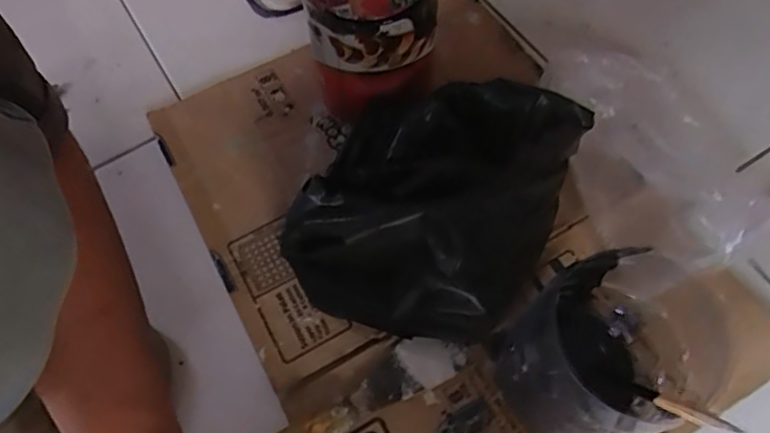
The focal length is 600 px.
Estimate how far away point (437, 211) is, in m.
0.363
